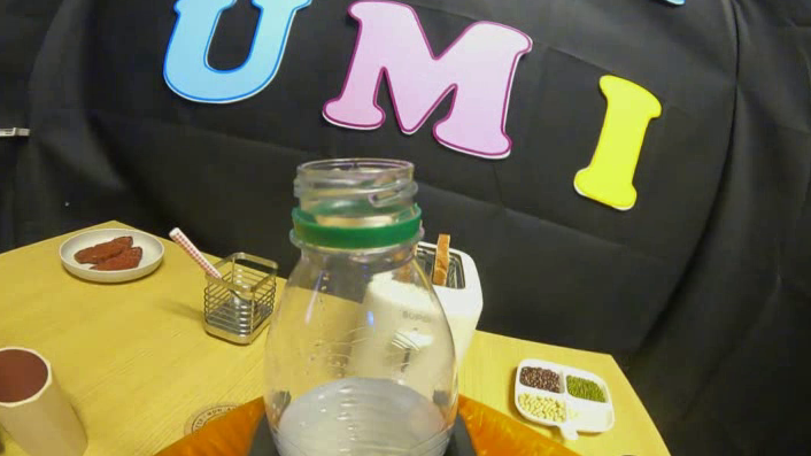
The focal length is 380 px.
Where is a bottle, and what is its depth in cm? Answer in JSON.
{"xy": [362, 356], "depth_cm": 9.0}
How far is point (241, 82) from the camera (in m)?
0.647
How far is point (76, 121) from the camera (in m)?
0.733
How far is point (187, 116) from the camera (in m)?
0.684
